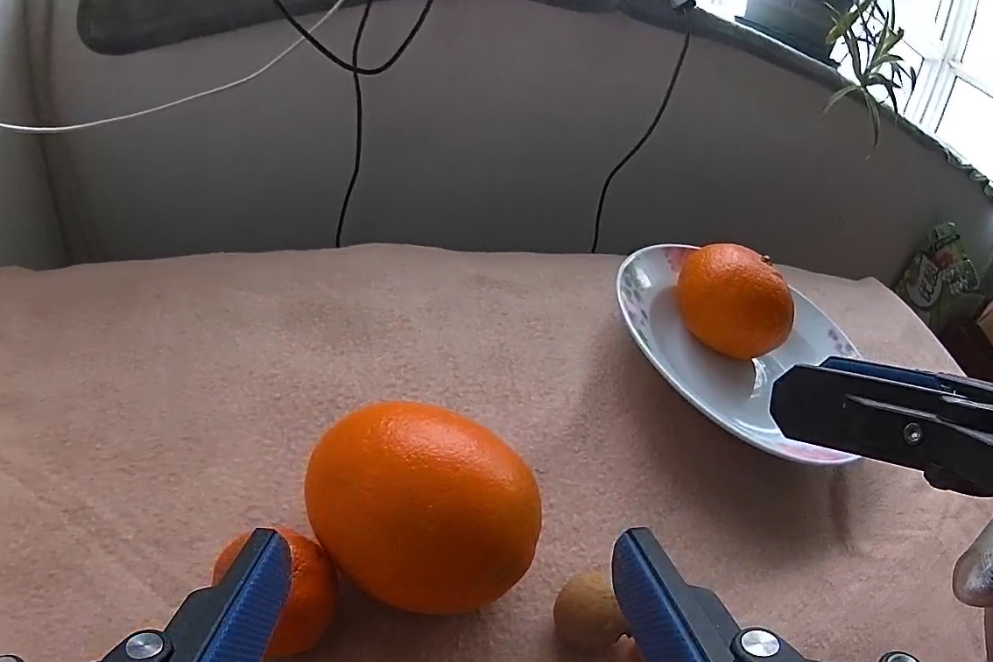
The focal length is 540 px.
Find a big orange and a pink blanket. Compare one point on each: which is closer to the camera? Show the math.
Big orange: at (420, 501), depth ≈ 14.5 cm
Pink blanket: at (66, 466), depth ≈ 18.3 cm
Depths: 14.5 < 18.3
Closer to the camera: big orange
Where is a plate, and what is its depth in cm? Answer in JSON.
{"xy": [732, 390], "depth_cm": 27.5}
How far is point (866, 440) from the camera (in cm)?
10.0
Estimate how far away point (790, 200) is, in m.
0.54
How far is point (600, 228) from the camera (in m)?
0.51
